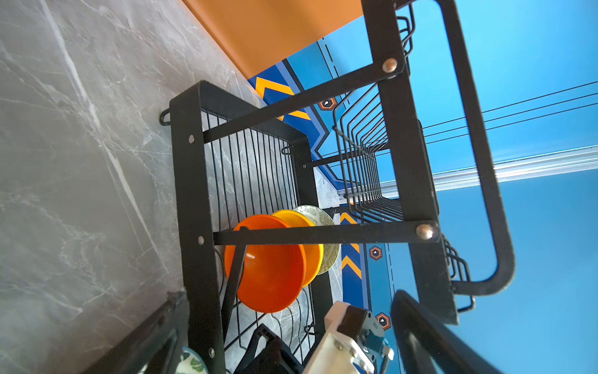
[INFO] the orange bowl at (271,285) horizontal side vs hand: left
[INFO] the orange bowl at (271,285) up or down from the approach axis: down
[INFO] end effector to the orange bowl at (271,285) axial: 12.8 centimetres
